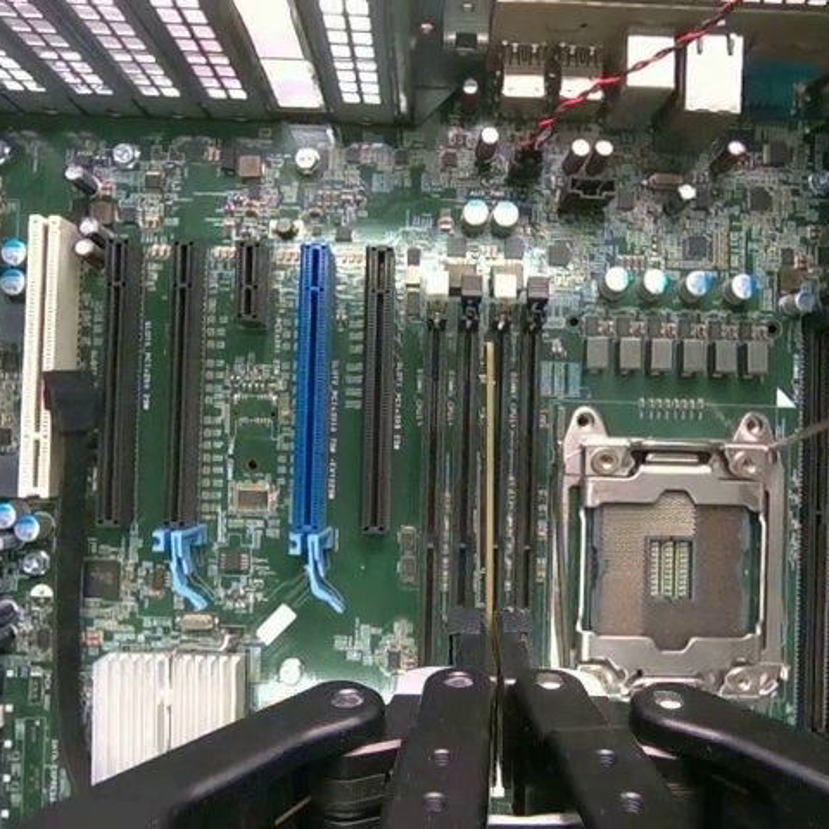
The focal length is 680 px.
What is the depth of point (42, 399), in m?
0.20
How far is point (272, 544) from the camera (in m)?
0.22
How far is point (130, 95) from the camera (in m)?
0.21
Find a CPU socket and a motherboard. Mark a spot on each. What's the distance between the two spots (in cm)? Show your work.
CPU socket: pixel (669, 539), depth ≈ 22.0 cm
Motherboard: pixel (417, 379), depth ≈ 22.1 cm
Difference in the image plane ≈ 9.7 cm
Depth difference = 22.1 - 22.0 = 0.1 cm
Total distance = sqrt(difference in the image plane^2 + depth difference^2) = sqrt(9.7^2 + 0.1^2) = 9.7 cm
